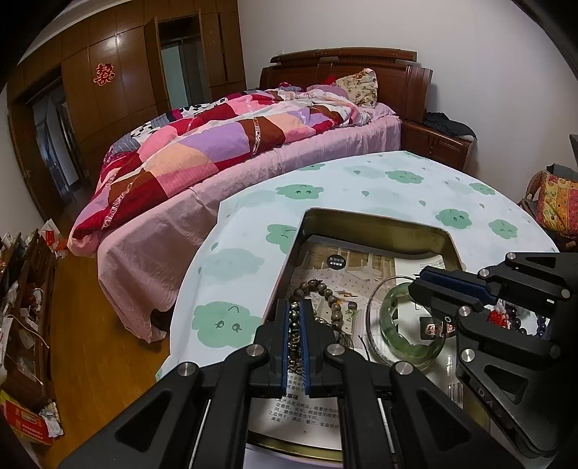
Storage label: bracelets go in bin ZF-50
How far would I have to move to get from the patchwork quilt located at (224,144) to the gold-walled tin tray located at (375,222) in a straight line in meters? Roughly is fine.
0.74
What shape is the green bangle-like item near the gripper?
Round, like a ring
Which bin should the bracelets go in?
Bin ZF-50
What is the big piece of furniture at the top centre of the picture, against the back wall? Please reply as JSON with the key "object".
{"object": "bed"}
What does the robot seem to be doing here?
Handling jewellery in a tray
